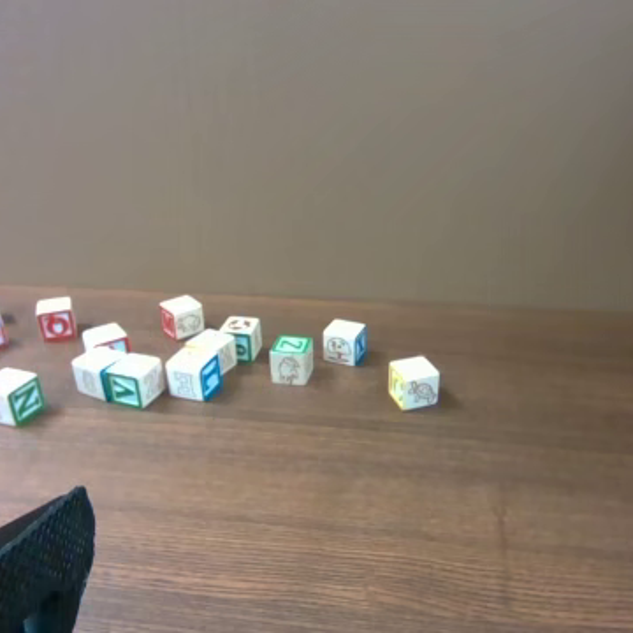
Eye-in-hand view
Can the hand, opened 2 centimetres, get around the yellow-printed cube seen at column 414, row 382? (yes/no)
=> no
If I drew a straight line from the teal-printed cube seen at column 132, row 377 to the yellow-printed cube seen at column 414, row 382, how long would it be, in cm?
=> Roughly 21.5 centimetres in a straight line.
Give me the depth of the teal-printed cube seen at column 132, row 377. (in cm)
=> Around 43.3 centimetres.
What is the depth value of the yellow-printed cube seen at column 414, row 382, in cm?
=> Looks like 44.1 centimetres.
